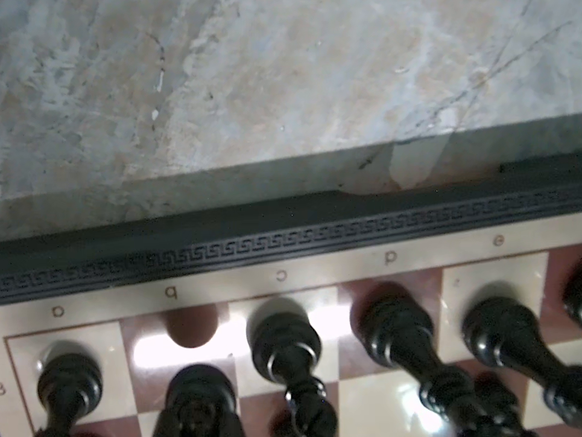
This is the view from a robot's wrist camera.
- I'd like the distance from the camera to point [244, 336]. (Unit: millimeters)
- 120 mm.
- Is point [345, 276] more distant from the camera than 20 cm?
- No.
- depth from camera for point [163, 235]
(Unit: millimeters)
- 106 mm.
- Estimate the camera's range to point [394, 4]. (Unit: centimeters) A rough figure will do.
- 12 cm.
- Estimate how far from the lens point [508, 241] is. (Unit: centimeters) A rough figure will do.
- 13 cm.
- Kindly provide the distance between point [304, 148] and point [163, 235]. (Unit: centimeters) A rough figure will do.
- 5 cm.
